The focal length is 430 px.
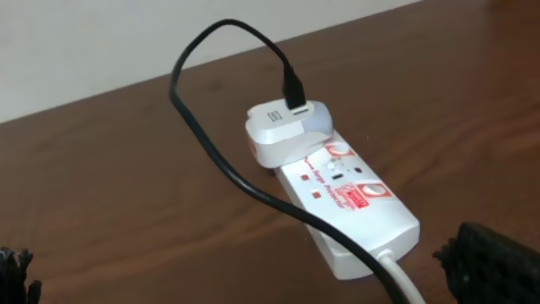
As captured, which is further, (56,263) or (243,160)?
(243,160)

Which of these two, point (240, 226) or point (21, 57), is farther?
point (21, 57)

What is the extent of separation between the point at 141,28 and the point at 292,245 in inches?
14.90

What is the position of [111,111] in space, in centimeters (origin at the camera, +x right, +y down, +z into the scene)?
(-20.0, -5.0, 52.0)

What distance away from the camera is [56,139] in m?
0.485

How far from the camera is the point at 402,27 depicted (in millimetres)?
589

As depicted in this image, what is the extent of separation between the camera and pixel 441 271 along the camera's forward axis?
11.32 inches

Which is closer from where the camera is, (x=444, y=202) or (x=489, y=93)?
(x=444, y=202)

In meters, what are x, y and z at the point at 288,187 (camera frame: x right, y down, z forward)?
(0.013, 0.027, 0.345)

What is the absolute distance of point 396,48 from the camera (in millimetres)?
542

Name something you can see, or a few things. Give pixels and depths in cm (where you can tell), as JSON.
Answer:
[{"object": "socket", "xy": [343, 193], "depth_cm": 31.7}, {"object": "white adapter", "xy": [280, 127], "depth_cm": 33.9}, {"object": "charger", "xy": [200, 120]}]

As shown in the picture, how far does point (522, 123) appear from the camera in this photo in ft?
1.292

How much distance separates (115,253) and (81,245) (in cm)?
3.6

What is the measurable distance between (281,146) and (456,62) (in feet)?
0.873

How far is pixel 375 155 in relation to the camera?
38.6cm

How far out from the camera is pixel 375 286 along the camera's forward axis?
11.24 inches

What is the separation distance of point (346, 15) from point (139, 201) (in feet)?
1.370

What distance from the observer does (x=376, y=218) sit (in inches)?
11.58
